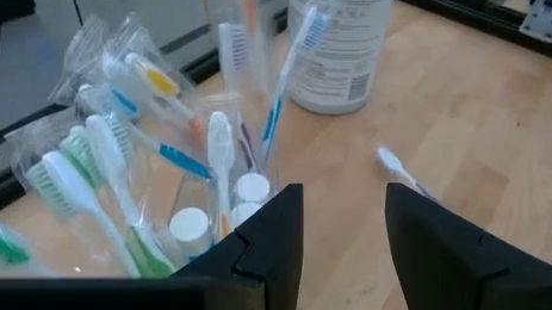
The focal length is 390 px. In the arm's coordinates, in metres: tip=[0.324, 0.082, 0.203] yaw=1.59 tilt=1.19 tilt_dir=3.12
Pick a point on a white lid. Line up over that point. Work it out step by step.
White lid: at (188, 224)
Where the gripper would land: below the image
Gap right in the image ≈ -0.068 m
Gap up in the image ≈ 0.060 m
Image right, in the arm's axes = (cos(yaw), sin(yaw)) = (cos(1.59), sin(1.59)) = (-0.019, 1.000)
Image up, in the arm's axes = (-sin(yaw), cos(yaw)) = (-1.000, -0.019)
Move = gap right × image right + gap up × image up = -0.068 × (-0.019, 1.000) + 0.060 × (-1.000, -0.019) = (-0.059, -0.069) m
Target = tip + move = (0.324, 0.082) + (-0.059, -0.069) = (0.265, 0.013) m
Distance to move = √((-0.059)² + (-0.069)²) = 0.091 m
Already lined up (within 0.02 m)? 0.091 ≥ 0.02, so no
